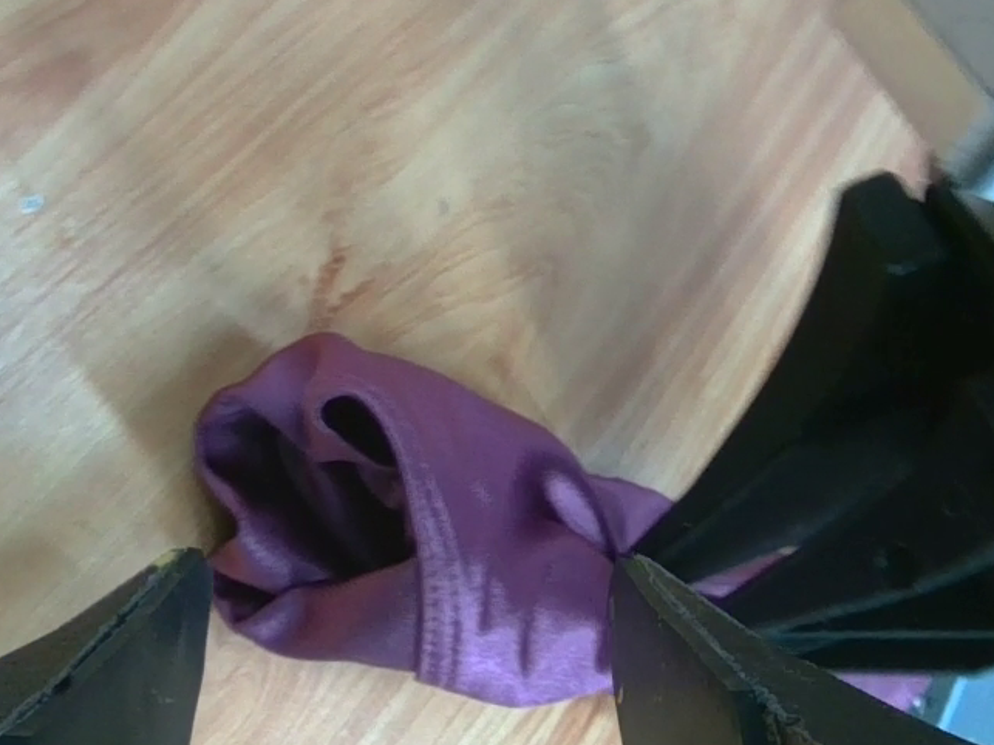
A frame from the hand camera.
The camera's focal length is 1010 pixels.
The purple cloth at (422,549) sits 0.029 m from the gripper's fingertips.
